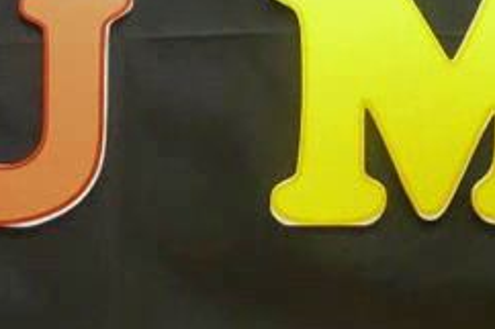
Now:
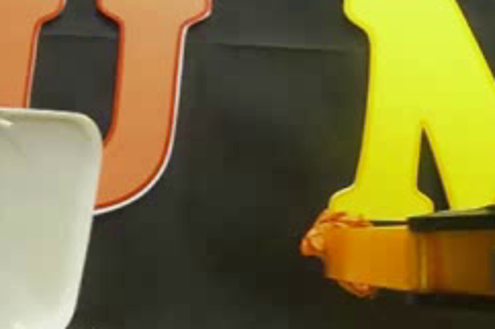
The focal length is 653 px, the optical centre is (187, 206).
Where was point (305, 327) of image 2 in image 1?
[261, 328]
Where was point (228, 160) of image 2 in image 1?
[164, 158]
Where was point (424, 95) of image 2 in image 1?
[364, 71]
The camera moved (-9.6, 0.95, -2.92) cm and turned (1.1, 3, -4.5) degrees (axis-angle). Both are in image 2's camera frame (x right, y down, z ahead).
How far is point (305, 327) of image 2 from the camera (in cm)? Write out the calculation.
In image 1: (261, 328)
Lens distortion: too large to triangulate
Depth ≈ 66.8 cm
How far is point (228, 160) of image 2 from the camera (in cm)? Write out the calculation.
In image 1: (164, 158)
Lens distortion: too large to triangulate
Depth ≈ 65.9 cm
